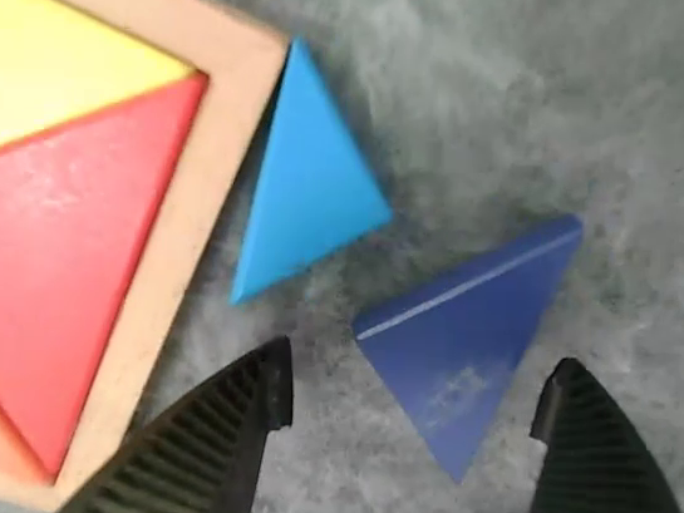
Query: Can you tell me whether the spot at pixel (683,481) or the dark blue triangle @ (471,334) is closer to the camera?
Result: the dark blue triangle @ (471,334)
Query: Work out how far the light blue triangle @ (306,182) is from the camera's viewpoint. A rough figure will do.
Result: about 10 centimeters
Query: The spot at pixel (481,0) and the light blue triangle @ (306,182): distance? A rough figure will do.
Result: about 4 centimeters
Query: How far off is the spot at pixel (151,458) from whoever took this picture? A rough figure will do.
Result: about 9 centimeters
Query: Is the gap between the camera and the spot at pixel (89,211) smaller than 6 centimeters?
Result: nope
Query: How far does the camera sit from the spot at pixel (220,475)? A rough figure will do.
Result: about 9 centimeters
